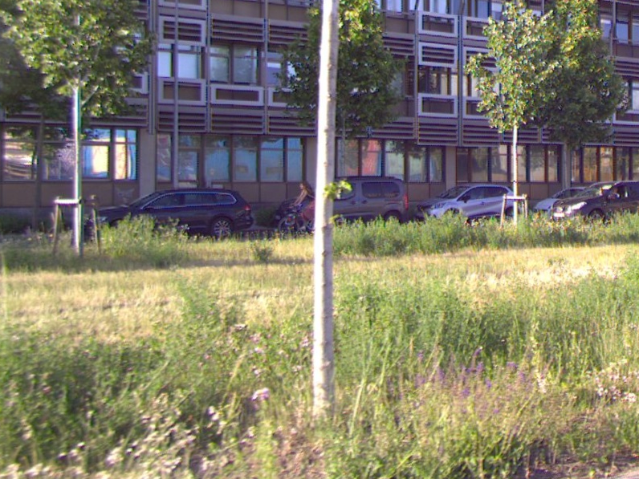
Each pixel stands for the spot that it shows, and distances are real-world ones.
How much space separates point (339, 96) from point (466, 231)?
46.9 ft

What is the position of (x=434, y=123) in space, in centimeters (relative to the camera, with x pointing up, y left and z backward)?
(573, -594, -4051)

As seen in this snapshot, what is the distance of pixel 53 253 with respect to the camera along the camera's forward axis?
14395mm

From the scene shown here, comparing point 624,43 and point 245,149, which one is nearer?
point 245,149

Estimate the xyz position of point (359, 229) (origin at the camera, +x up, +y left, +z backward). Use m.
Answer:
(0.18, -0.77, -14.97)

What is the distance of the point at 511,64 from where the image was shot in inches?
754

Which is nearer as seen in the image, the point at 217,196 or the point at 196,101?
the point at 217,196

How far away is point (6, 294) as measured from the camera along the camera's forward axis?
363 inches

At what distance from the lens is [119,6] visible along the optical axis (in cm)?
1567

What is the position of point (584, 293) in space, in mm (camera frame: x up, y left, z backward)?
(-473, -2316, -6730)

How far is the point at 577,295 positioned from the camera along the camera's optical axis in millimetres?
6942

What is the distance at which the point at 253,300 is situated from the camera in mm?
8427

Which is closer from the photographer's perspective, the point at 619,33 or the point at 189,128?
the point at 189,128

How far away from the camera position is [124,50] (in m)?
15.9

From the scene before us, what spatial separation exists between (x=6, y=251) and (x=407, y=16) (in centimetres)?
2959

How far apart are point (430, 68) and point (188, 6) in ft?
44.4

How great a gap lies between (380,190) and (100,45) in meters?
12.7

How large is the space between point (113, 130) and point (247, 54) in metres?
7.32

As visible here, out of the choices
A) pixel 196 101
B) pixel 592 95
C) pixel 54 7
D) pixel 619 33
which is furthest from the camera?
pixel 619 33

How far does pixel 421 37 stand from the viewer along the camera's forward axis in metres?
39.1

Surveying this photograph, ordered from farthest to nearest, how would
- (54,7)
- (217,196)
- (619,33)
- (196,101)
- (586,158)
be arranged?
(586,158)
(619,33)
(196,101)
(217,196)
(54,7)

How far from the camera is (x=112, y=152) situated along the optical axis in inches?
1333

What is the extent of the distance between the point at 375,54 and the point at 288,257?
56.1 feet
